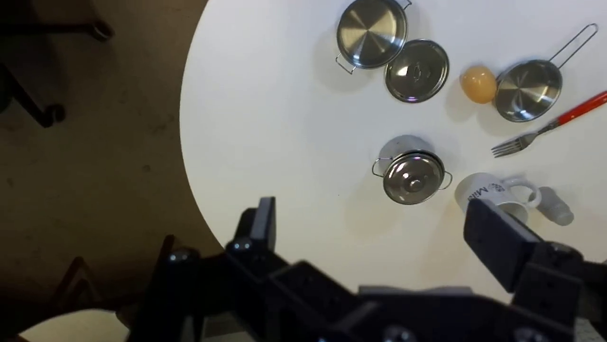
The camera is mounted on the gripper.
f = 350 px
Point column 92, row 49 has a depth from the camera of 4 ft.
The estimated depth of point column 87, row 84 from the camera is 4 ft.
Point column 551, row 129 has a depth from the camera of 2 ft.
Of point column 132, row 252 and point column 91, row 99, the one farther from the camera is point column 132, row 252.
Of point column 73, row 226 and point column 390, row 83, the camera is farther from point column 73, row 226.
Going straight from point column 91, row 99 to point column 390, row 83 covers 4 ft.
